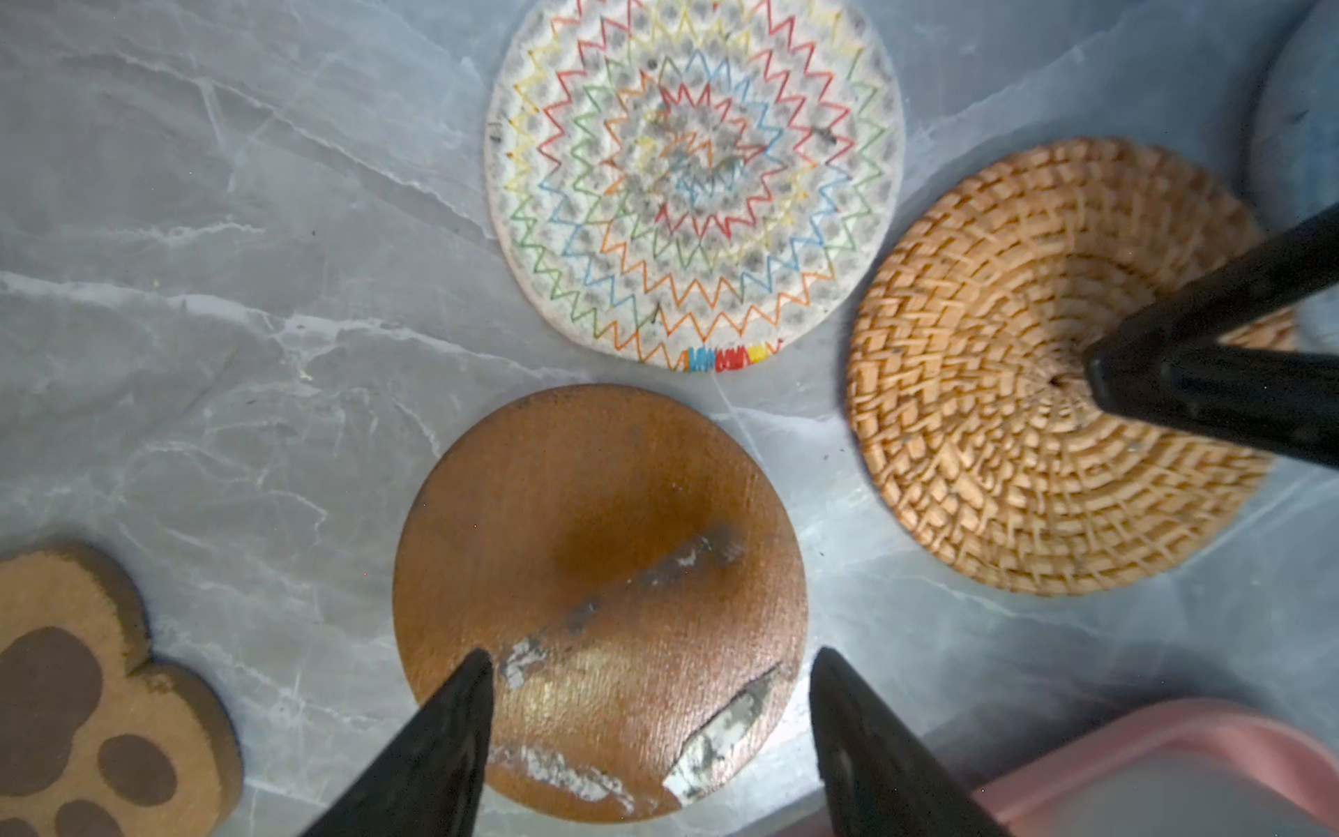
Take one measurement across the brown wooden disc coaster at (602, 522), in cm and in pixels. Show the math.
Real size ≈ 10.8 cm
Opposite edges: (462, 436), (744, 767)
Size in pixels = √((744 - 462)² + (767 - 436)²) = 435 px
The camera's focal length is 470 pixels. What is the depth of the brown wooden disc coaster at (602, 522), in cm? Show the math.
Depth = focal length × real size / size in pixels = 470 × 10.8 / 435 = 11.7 cm
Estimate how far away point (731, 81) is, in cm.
11.8
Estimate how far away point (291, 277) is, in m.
0.132
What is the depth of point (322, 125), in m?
0.130
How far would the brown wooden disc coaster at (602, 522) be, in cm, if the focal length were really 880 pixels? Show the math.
Depth = focal length × real size / size in pixels = 880 × 10.8 / 435 = 21.8 cm
